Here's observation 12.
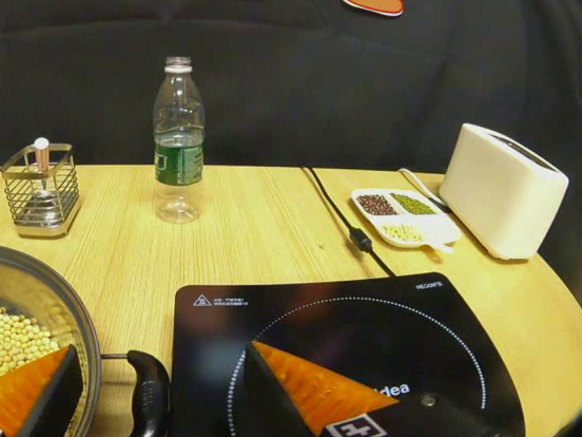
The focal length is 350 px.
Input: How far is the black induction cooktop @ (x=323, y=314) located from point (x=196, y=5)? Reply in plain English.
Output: The distance is about 62.0 cm.
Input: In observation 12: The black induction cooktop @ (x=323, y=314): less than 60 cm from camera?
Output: yes
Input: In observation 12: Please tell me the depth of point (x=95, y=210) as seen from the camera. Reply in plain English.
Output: 45.7 cm or so.
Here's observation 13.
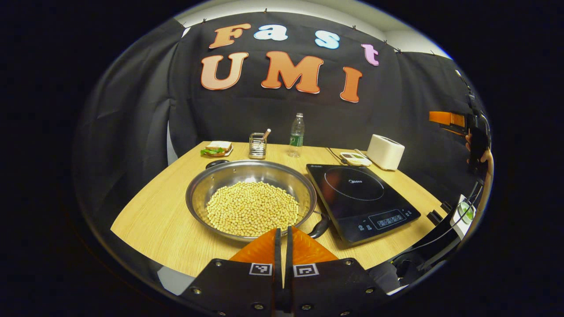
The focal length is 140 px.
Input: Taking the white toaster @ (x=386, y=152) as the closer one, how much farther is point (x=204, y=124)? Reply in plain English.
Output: Roughly 28.6 cm farther from the camera.
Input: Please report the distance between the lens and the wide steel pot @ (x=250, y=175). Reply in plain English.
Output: The depth is 39.8 cm.
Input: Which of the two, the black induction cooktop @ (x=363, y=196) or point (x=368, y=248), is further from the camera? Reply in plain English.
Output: The black induction cooktop @ (x=363, y=196) sits farther back.
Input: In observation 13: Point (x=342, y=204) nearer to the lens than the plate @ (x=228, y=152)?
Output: yes
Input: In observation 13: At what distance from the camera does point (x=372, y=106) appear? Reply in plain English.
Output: Depth: 77.0 cm.
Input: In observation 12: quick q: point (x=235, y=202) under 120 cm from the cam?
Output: yes
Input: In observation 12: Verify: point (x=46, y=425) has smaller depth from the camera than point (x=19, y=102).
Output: yes
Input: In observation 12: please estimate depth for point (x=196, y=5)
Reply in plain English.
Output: 51.3 cm or so.
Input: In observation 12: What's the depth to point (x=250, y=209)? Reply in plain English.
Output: I'd estimate 53.5 cm.
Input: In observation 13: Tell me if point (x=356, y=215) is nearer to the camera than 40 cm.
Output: yes
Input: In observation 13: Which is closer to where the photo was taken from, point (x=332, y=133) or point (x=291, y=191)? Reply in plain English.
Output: Going with point (x=291, y=191).
